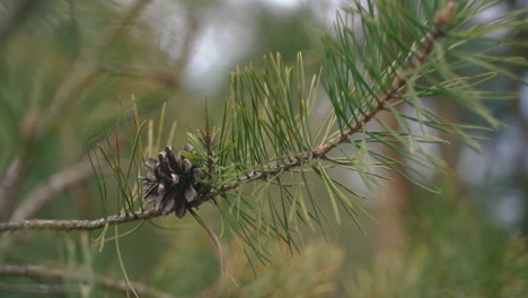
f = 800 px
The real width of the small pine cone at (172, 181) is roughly 4.0 centimeters.
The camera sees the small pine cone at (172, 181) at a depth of 45.1 centimeters.
